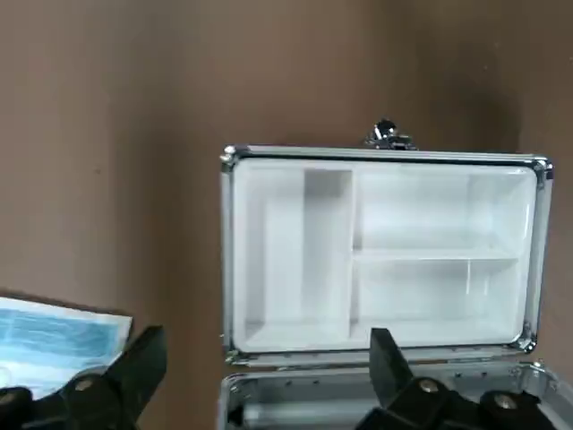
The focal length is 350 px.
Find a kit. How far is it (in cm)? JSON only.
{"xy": [392, 236], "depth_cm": 28.2}
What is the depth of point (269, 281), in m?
0.270
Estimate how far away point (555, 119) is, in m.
0.386
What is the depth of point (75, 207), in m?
0.341
